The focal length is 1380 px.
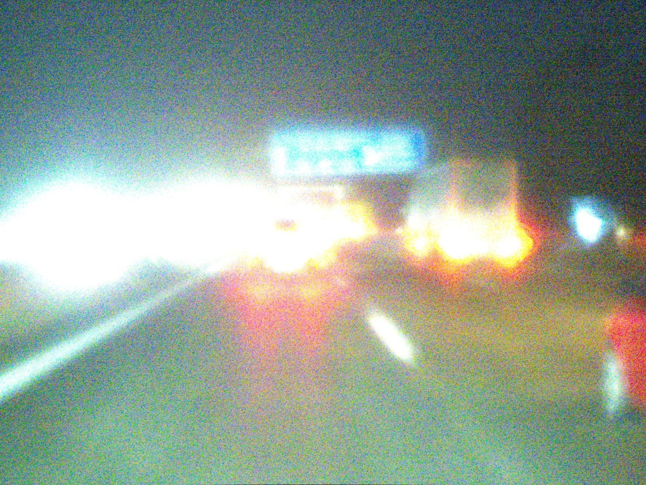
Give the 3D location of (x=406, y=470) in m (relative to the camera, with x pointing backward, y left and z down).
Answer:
(-8.54, -0.52, 1.40)

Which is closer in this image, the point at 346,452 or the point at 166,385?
the point at 346,452

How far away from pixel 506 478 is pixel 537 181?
43.5 m

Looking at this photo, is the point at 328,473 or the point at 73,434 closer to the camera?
the point at 328,473

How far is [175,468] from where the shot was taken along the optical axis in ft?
28.1

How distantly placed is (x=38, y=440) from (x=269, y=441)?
161 centimetres

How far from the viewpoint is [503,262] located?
51.4 m

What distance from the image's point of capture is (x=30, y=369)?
13.7m

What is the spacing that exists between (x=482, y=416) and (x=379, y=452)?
1.93 metres

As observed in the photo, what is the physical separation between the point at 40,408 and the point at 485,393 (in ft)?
13.0

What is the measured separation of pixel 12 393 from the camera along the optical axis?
474 inches

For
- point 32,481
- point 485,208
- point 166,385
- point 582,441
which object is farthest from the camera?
point 485,208

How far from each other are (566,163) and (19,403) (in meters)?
41.5

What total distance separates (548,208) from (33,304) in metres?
34.5

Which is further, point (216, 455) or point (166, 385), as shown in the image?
point (166, 385)

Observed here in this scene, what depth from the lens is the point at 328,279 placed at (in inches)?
1300

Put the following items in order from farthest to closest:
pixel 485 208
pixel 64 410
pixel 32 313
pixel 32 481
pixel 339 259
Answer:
pixel 485 208 > pixel 339 259 > pixel 32 313 > pixel 64 410 > pixel 32 481

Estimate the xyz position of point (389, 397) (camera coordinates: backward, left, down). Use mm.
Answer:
(-12194, -586, 1354)

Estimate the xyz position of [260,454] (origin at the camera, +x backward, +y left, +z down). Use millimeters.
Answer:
(-9015, 408, 1372)

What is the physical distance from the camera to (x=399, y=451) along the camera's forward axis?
361 inches

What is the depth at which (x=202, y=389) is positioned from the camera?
1235 centimetres

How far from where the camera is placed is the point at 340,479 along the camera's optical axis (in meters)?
8.24

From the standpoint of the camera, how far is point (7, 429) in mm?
10009
